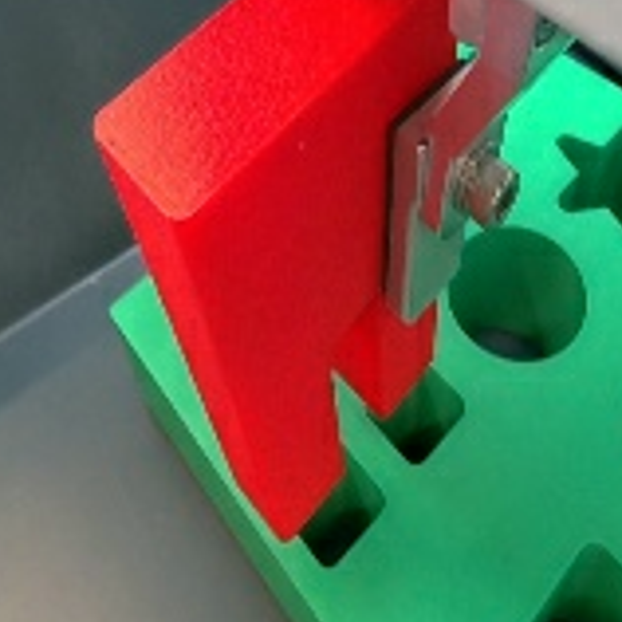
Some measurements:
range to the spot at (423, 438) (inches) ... 9.7
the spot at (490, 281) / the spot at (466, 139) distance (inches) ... 6.3
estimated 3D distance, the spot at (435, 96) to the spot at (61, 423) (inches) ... 8.9
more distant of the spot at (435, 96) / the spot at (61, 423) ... spot at (61, 423)
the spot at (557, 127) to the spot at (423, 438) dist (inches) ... 4.9
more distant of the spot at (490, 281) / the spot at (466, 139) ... spot at (490, 281)
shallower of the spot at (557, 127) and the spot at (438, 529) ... spot at (438, 529)
